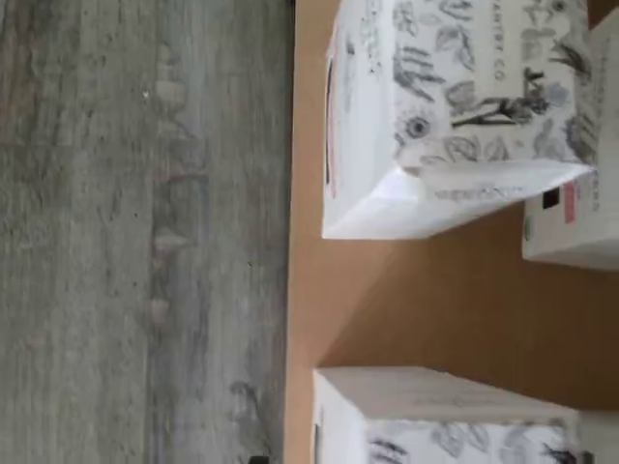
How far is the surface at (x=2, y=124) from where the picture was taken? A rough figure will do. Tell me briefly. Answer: Roughly 404 millimeters from the viewpoint.
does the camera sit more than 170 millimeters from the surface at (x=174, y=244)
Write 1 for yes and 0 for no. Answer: 1
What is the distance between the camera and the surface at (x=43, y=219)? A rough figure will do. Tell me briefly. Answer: Close to 400 millimeters.
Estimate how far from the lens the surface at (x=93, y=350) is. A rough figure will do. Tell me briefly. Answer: That's 395 millimeters.
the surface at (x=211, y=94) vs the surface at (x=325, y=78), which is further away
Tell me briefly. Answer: The surface at (x=211, y=94) is further.
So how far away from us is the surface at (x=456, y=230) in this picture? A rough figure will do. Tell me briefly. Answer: Roughly 360 millimeters from the viewpoint.
